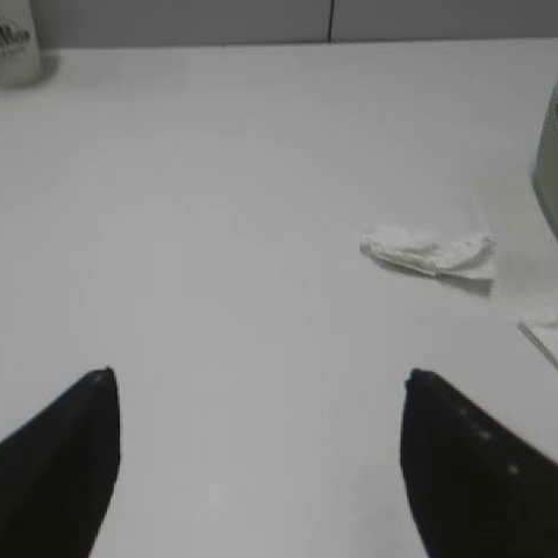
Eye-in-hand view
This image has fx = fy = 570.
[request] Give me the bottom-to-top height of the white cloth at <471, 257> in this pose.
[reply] Roughly 2.5 centimeters
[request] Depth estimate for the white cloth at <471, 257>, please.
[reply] Roughly 43.9 centimeters
